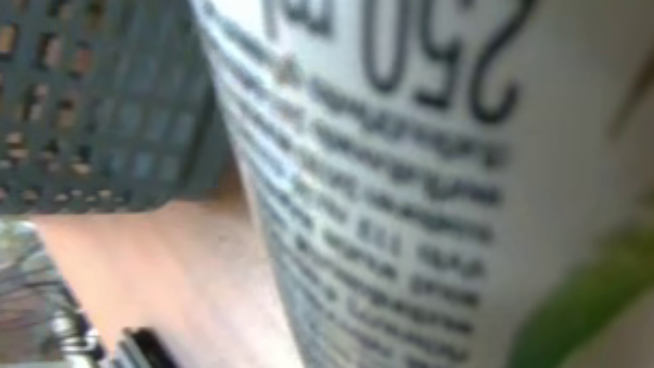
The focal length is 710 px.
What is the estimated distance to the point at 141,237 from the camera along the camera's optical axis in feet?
2.367

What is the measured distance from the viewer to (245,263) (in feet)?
1.929

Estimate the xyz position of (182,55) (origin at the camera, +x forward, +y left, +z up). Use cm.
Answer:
(56.5, 10.7, 10.0)

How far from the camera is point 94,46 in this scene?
1.742 ft

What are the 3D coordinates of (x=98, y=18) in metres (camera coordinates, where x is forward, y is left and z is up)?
(0.523, 0.156, 0.117)

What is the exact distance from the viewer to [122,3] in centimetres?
52.6

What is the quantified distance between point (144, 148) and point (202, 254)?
109mm

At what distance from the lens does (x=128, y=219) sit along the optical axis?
750 mm

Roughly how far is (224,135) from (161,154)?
0.177 ft

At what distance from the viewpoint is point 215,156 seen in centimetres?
62.4

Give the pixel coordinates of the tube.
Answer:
(421, 98)

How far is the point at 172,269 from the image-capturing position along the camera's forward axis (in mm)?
671

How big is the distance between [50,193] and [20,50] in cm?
11.5

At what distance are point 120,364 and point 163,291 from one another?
0.075 m

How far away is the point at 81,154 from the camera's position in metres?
0.568
